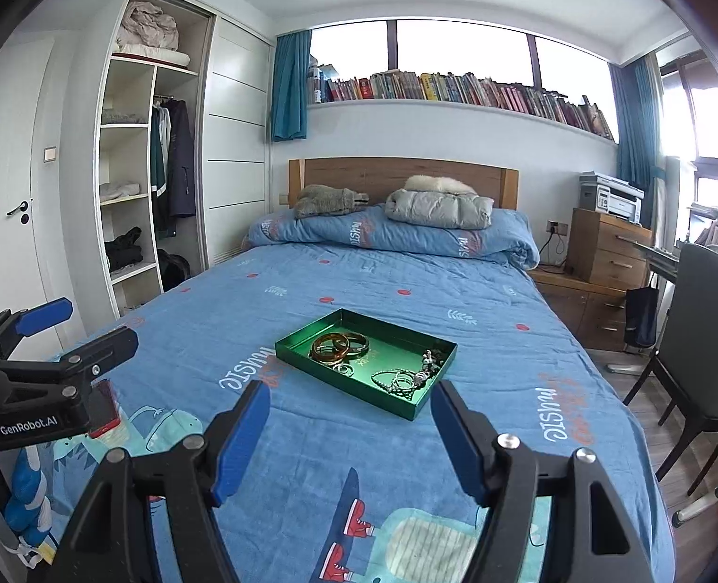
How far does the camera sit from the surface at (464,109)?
about 1.5 meters
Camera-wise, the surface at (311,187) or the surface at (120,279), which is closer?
the surface at (120,279)
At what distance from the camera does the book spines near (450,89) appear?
about 1.5 meters
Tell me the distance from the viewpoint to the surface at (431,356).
about 0.6 meters
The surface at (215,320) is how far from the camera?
about 0.7 meters
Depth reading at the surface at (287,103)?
about 1.8 meters
